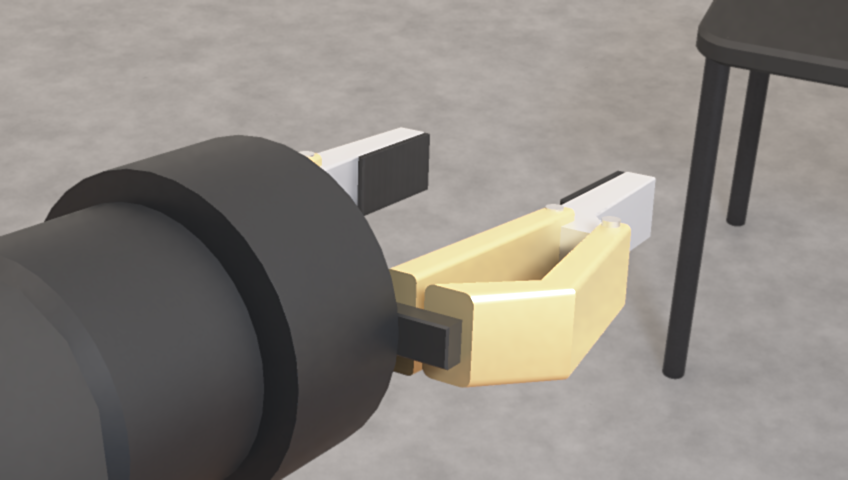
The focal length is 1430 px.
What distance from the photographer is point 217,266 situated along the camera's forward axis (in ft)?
0.877

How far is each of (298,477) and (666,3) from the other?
1.452 meters

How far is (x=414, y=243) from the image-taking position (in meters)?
2.011

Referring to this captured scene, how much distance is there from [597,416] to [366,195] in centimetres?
134.4

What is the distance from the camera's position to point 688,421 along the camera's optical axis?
1.700 metres

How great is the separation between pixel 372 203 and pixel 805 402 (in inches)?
56.27

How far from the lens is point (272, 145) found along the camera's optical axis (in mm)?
299

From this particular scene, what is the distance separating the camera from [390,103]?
7.743ft

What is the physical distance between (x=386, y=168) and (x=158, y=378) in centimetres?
16.7

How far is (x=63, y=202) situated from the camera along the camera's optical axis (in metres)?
0.292

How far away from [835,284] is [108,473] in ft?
5.937

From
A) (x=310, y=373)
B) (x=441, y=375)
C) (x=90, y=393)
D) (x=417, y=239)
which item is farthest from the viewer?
(x=417, y=239)

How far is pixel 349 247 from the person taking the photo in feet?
0.940

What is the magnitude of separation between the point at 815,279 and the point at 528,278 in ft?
5.570

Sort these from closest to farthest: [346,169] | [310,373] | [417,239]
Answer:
[310,373] < [346,169] < [417,239]

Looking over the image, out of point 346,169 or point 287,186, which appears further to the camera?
point 346,169

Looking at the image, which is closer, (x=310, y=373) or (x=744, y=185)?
(x=310, y=373)

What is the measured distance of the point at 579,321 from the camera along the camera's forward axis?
0.999 ft

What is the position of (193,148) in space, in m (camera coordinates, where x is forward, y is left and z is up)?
(0.295, 0.048, 0.019)

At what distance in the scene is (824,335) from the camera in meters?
1.847

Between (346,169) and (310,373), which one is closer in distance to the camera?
(310,373)

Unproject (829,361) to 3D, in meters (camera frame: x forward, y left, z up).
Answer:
(1.802, -0.511, -0.153)

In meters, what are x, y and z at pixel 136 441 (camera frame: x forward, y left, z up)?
(0.242, 0.049, -0.034)
